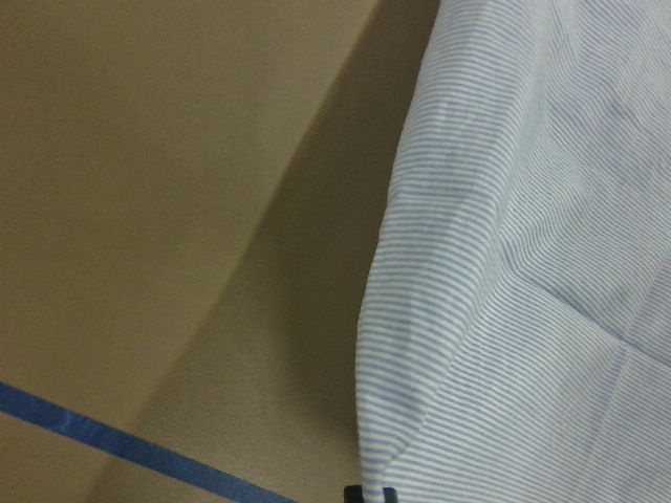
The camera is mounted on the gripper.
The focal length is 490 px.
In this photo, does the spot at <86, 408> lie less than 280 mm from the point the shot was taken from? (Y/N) Y
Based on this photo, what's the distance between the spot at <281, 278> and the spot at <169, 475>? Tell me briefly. Just about 89 mm.
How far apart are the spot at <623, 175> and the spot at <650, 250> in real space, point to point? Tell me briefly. They're about 47 mm apart.
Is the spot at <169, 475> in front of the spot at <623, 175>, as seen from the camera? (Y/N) Y
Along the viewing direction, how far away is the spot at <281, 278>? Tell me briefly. That's 202 mm.
